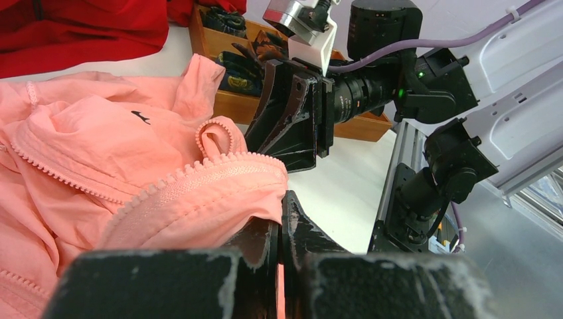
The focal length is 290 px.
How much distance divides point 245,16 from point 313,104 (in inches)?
23.07

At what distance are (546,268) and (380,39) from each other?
1.872 ft

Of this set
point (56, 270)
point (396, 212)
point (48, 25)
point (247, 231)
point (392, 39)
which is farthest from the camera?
point (396, 212)

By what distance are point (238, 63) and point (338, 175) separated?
22.8 centimetres

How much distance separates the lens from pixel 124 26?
0.364 meters

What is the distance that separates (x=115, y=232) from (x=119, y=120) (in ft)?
0.452

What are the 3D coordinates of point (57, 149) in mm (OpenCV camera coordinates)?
(-149, -7, 186)

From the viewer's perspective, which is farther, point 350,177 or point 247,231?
point 350,177

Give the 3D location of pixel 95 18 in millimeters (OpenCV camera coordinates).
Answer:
(-226, -169, 337)

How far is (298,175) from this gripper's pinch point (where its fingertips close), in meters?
0.258

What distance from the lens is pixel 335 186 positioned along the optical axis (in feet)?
1.399

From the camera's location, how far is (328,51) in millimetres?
263

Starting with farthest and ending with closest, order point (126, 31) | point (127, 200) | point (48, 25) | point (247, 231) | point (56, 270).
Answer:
point (126, 31) → point (48, 25) → point (127, 200) → point (56, 270) → point (247, 231)

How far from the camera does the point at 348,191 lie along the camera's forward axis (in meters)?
0.434

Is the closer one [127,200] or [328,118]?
[127,200]

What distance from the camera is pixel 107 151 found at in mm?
204

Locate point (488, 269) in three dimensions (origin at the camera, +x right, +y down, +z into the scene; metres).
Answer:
(0.325, 0.174, 0.454)

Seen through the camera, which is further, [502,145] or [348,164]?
[348,164]

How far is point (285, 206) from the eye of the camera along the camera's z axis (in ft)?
0.387

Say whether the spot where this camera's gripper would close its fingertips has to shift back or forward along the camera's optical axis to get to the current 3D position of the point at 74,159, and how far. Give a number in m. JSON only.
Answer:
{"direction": "forward", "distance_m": 0.040}

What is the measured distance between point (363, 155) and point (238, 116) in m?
0.243

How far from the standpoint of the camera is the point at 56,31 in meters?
0.331

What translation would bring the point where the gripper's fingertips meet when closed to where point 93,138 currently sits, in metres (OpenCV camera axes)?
(-0.131, -0.034, 0.047)

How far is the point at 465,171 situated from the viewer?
360 millimetres

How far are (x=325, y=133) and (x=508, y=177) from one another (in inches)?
24.50

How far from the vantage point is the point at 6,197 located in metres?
0.184

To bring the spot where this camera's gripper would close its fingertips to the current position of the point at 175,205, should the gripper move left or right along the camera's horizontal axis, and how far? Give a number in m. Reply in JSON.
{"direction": "left", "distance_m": 0.038}
